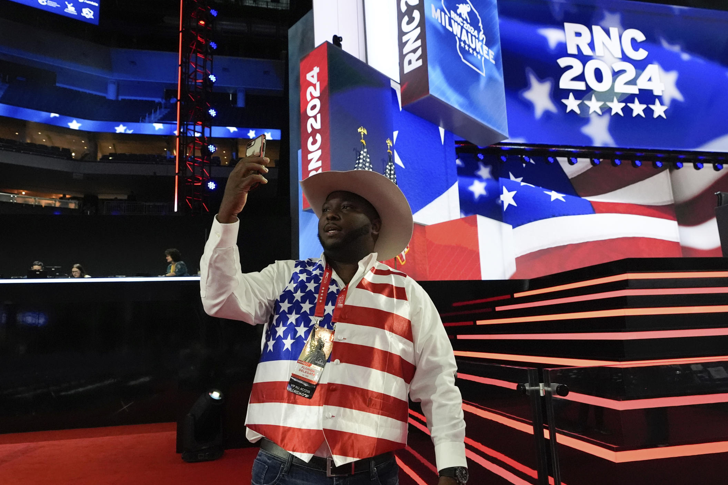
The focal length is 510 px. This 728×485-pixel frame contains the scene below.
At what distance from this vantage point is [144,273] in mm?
12948

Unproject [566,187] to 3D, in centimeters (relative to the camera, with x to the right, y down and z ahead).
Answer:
(403, -110, 987)

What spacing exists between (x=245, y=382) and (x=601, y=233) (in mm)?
7462

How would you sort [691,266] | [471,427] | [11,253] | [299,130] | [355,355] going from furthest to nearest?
1. [11,253]
2. [299,130]
3. [691,266]
4. [471,427]
5. [355,355]

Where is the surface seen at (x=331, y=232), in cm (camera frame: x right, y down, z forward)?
(-9, -3, 144)

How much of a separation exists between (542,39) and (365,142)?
560 centimetres

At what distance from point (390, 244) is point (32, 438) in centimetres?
643

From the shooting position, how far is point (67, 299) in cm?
669

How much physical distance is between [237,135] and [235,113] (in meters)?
1.39

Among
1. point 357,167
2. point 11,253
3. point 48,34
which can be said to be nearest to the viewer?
point 357,167

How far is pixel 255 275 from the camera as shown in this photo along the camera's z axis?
4.76ft

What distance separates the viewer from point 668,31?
10539 mm

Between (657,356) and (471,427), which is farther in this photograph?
(657,356)

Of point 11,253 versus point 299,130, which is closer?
point 299,130

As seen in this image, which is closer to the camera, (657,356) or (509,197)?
(657,356)

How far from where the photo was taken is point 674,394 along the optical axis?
1521 mm

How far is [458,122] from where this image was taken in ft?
27.1

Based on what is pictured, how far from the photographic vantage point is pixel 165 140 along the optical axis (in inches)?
873

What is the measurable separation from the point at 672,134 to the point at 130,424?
35.7ft

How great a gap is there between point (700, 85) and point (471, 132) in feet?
18.5

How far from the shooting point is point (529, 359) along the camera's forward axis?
418 centimetres

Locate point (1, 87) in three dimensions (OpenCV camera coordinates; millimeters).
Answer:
(-12897, -5529, 18652)

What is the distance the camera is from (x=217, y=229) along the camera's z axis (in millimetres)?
1310
